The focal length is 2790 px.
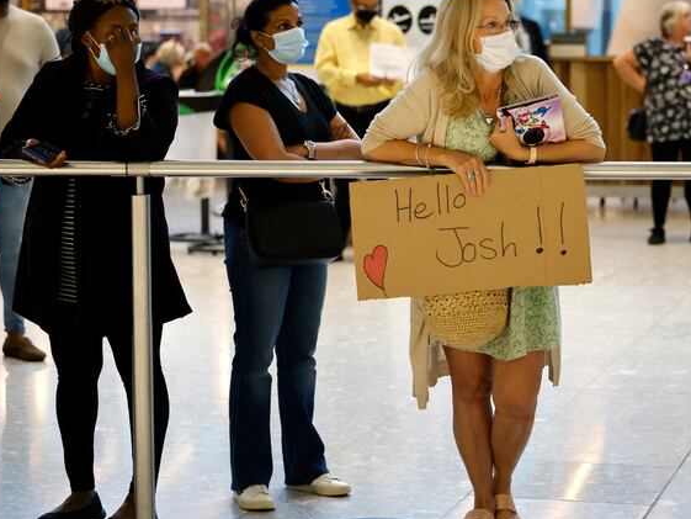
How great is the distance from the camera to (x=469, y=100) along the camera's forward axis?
7703mm

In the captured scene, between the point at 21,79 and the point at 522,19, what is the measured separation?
38.4ft

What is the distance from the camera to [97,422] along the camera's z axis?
35.0 feet

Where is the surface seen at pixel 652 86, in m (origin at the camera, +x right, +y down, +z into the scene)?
(2.22, -1.25, 20.18)

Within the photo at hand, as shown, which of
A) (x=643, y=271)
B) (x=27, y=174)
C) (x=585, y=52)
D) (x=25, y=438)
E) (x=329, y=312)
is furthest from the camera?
(x=585, y=52)

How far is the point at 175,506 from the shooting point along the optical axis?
8.64 m

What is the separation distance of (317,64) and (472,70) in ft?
34.9

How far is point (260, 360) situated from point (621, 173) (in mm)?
1735

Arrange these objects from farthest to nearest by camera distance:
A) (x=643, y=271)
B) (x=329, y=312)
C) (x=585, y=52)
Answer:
(x=585, y=52), (x=643, y=271), (x=329, y=312)

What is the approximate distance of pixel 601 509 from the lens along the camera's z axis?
845 centimetres

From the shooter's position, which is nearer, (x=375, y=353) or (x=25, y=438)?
(x=25, y=438)

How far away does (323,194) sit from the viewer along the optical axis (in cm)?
851

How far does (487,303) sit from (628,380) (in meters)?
4.36

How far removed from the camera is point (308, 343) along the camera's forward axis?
346 inches

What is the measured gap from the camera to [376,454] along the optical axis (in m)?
9.73

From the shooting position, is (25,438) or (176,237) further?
(176,237)

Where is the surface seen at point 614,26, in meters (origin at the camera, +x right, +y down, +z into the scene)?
(2.47, -2.14, 25.58)

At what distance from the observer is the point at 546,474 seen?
9219mm

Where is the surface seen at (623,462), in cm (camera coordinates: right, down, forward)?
(95, 69, 947)

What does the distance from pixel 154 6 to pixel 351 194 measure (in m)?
20.7

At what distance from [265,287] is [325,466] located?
809mm

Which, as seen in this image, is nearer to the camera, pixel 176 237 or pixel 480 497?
pixel 480 497

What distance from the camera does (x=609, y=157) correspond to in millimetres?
25062
